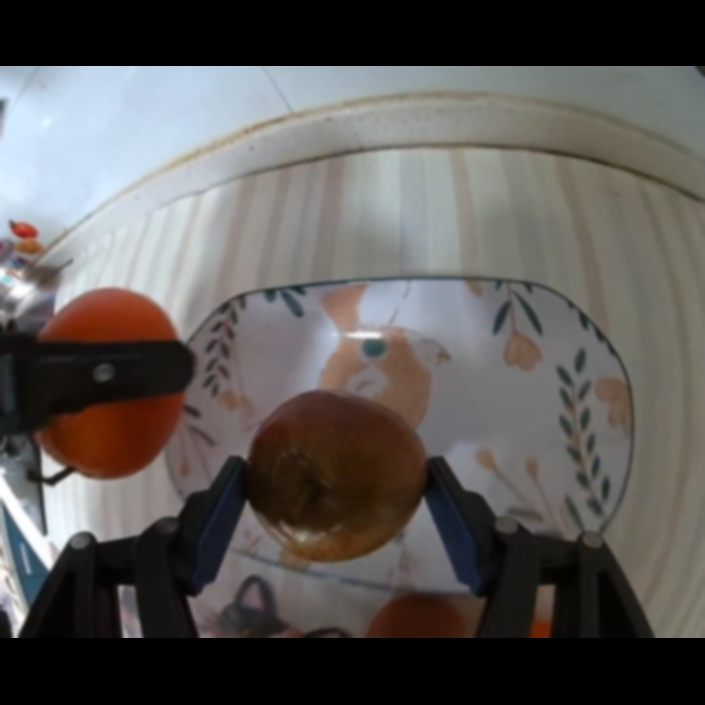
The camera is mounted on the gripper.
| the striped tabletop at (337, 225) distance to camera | 210mm |
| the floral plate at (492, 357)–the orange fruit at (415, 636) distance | 146mm |
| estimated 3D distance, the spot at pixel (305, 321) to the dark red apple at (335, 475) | 113mm |
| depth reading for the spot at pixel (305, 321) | 183mm |
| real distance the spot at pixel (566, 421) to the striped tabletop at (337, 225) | 186mm |
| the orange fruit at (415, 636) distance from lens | 102mm |
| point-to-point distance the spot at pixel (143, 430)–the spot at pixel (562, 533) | 196mm |
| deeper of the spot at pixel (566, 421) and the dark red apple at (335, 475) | The spot at pixel (566, 421) |
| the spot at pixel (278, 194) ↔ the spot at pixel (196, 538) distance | 246mm |
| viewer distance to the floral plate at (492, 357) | 156mm |
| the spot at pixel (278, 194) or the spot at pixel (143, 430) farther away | The spot at pixel (278, 194) |
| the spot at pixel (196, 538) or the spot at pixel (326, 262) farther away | The spot at pixel (326, 262) |
